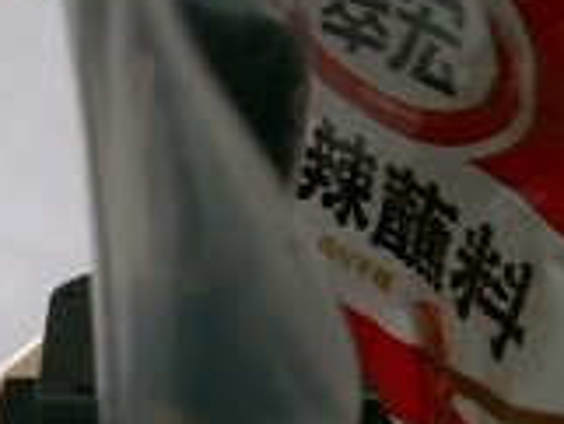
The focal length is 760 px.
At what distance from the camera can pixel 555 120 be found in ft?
0.511

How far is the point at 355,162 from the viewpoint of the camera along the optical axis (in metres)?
0.214

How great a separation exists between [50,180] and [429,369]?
22.3 cm

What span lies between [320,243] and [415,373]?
0.045 metres

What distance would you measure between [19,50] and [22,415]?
41.5cm

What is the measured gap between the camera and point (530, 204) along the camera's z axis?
169 mm

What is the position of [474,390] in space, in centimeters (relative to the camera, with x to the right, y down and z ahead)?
(4.5, 4.3, 19.4)

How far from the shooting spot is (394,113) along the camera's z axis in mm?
195

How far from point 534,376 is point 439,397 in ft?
0.107

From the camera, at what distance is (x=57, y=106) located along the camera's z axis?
0.414m

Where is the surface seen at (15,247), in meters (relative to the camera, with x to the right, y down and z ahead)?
(-0.119, 0.015, 0.327)

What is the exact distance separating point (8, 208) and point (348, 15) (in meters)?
0.217

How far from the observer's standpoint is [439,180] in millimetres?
192

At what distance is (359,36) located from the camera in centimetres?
19.1

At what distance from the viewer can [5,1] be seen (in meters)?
0.512

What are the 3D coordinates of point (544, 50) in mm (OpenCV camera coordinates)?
(44, -27, 149)

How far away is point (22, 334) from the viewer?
288 millimetres

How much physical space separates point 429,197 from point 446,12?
0.048 metres
